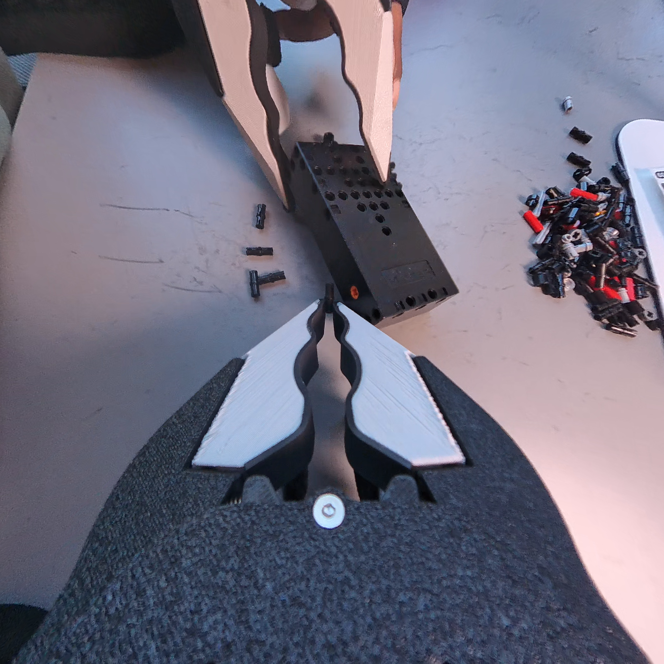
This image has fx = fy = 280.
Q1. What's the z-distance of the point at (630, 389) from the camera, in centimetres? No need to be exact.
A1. Maybe 17 centimetres.

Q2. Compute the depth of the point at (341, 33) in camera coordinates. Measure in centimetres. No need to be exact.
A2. Depth: 12 centimetres.

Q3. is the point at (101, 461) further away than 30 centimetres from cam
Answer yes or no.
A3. No.

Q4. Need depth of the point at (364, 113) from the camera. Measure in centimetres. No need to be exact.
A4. The depth is 14 centimetres.

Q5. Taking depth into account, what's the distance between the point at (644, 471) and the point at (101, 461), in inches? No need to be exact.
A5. Best guess: 11 inches.

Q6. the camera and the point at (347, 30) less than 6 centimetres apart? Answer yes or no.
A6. No.

